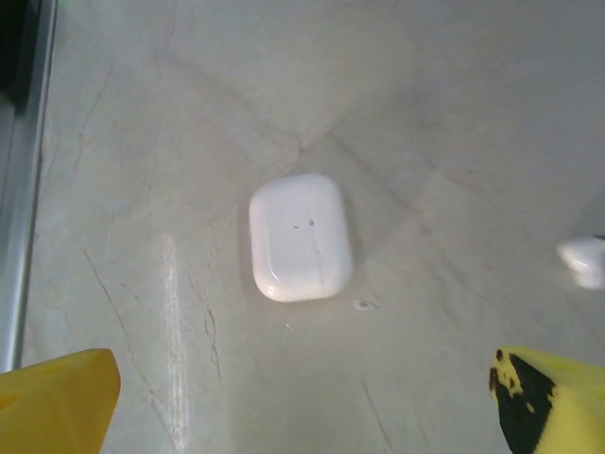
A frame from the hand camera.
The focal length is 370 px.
**Question:** Would you say the white earbud @ column 582, row 254 is left or right of the gripper?
**Answer:** Pretty sure it's right.

**Question:** fingertips to the white charging case @ column 299, row 238 under 2 inches? (Y/N)
**Answer:** N

**Question:** How far forward along the tool axis does the white earbud @ column 582, row 254 sit relative to the gripper's fingertips in inches?
**Answer:** Looks like 2.7 inches.

